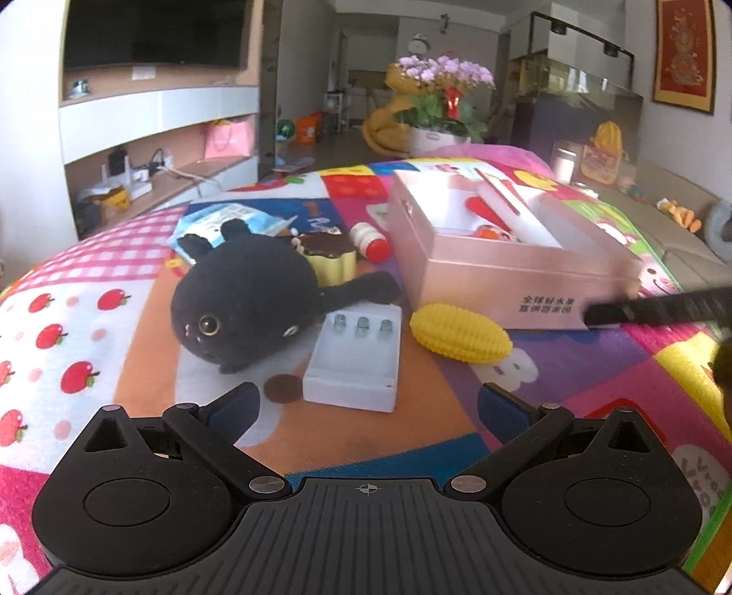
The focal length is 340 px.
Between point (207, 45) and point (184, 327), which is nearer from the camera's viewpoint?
point (184, 327)

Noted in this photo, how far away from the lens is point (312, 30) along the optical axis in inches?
130.90

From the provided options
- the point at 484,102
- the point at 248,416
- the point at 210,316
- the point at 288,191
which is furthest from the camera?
the point at 484,102

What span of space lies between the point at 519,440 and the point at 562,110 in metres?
2.51

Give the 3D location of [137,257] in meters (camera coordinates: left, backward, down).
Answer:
(0.228, -0.282, -0.045)

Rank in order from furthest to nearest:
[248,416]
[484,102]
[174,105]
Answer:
[484,102]
[174,105]
[248,416]

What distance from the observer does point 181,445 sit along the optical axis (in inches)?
2.93

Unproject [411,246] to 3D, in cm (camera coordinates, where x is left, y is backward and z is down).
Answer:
(-3.3, -25.0, -4.2)

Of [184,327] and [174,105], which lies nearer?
[184,327]

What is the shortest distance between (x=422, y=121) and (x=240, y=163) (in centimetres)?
129.6

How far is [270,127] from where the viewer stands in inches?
92.32

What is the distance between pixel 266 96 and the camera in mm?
2153

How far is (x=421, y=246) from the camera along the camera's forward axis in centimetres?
22.3

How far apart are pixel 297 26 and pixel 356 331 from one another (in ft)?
13.74

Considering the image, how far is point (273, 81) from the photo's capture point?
2.17 metres

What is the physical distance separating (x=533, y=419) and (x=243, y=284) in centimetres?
13.4

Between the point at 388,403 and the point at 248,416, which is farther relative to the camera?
the point at 388,403

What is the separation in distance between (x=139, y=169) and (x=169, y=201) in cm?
33.3

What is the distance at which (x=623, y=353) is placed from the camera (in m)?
0.22

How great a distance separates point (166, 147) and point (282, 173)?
101.2 centimetres

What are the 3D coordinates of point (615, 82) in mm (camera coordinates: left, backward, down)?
(-2119, -1875, -1878)

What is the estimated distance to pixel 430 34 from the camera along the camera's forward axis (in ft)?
13.21

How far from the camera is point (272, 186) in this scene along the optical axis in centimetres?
47.5
